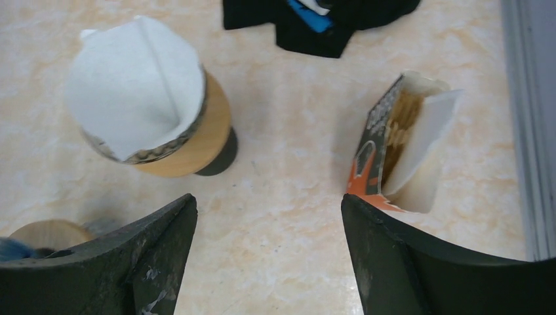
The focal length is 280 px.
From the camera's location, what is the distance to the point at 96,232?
411 millimetres

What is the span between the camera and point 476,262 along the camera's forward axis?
0.061 metres

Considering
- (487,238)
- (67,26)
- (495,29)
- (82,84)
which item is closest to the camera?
(82,84)

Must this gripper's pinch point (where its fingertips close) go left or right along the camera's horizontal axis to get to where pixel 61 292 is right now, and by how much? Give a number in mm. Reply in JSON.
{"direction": "left", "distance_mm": 38}

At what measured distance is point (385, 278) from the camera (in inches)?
3.66

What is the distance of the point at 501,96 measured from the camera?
0.416m

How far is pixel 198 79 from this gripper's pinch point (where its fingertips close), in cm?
11.7

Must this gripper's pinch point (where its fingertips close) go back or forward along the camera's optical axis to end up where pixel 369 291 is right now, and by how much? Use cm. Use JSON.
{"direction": "back", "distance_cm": 4.1}

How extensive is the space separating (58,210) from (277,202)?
1.075ft

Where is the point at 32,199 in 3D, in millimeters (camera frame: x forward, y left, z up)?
(423, 371, -60)

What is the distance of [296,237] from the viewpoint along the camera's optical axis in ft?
1.304

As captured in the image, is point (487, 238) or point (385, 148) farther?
point (487, 238)

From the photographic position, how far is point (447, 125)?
23.2 cm

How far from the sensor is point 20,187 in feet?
1.400

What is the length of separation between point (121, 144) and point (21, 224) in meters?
0.359

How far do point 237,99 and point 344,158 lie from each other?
0.603ft

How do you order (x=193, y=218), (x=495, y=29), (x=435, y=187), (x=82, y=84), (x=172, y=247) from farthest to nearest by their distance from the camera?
1. (x=495, y=29)
2. (x=435, y=187)
3. (x=82, y=84)
4. (x=193, y=218)
5. (x=172, y=247)

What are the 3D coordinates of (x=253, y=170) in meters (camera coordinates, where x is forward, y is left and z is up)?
(0.415, 0.036, -0.016)

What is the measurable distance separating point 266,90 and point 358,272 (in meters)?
0.351

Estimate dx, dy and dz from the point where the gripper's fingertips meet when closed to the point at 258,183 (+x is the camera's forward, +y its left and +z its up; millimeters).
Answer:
(263, 25, -14)

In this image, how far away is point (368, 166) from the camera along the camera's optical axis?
1.066 feet

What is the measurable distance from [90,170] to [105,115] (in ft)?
0.859

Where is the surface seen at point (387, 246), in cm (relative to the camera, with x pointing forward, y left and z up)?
(9.2, -3.5, -2.8)

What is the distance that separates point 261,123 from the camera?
425 millimetres

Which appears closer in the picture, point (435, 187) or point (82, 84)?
point (82, 84)

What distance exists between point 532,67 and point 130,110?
58.6 cm

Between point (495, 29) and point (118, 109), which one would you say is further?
point (495, 29)
